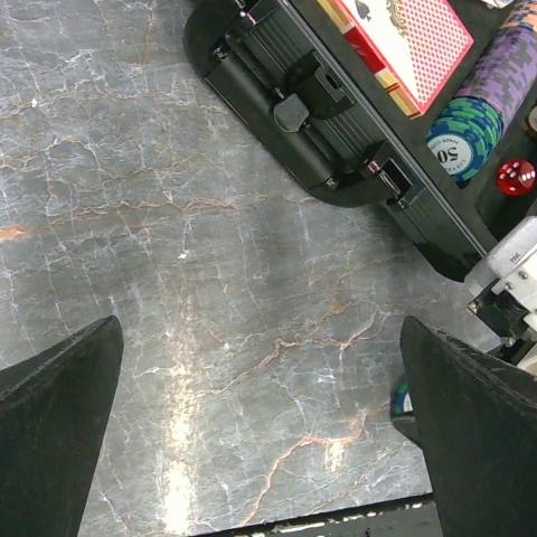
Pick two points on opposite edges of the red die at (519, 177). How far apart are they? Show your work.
True span ≈ 2.4 cm
Endpoints: (497, 177), (536, 177)
Apparent span = 536 - 497 = 39 px
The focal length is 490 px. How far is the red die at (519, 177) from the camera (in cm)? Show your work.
Depth = focal length × true span / apparent span = 490 × 2.4 / 39 = 30.2 cm
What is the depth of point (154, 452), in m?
0.266
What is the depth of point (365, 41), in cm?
23.7
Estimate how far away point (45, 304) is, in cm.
24.1
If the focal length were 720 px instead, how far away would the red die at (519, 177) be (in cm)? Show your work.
Depth = focal length × true span / apparent span = 720 × 2.4 / 39 = 44.3 cm
